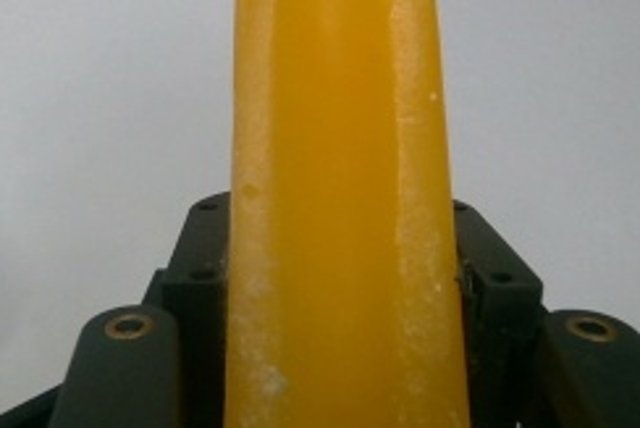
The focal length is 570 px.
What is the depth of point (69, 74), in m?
0.268
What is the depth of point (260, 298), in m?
0.077
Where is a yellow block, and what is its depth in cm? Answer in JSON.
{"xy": [347, 408], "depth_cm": 7.3}
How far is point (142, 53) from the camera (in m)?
0.274
